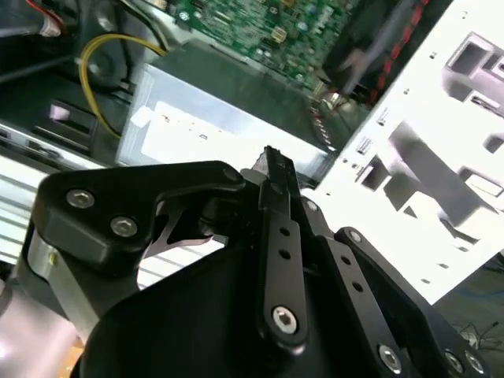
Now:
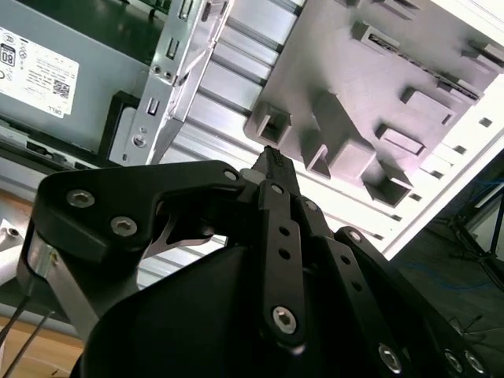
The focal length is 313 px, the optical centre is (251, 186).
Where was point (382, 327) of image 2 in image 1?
on the gripper
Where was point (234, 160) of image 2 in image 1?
[321, 199]
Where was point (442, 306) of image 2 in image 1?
[459, 313]
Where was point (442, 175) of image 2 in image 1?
out of view
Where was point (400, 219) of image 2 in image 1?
[466, 250]
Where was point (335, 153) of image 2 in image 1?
[466, 218]
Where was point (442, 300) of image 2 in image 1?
[459, 307]
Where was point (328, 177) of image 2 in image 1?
[417, 220]
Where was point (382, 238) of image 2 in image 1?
[449, 268]
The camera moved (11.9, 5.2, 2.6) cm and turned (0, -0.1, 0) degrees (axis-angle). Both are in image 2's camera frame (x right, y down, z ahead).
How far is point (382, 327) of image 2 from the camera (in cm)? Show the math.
Match in image 1: it moves with the camera, so can't triangulate
Depth ≈ 7.5 cm
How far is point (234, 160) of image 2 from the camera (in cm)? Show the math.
Match in image 1: (321, 199)
Lens distortion: small
With the camera's turn undone = (321, 199) rotated by (0, 0.1, 0) degrees = (322, 199)
Disparity in x = 322 - 234 = 88 px
Pixels from centre = 322 - 251 = 71 px
Depth = (focal length × move right - pixels from centre × move ahead) / disparity = (313 × 11.9 - 71 × 2.6) / 88 = (3724.7 - 184.6) / 88 = 3540.1 / 88 = 40.2 cm
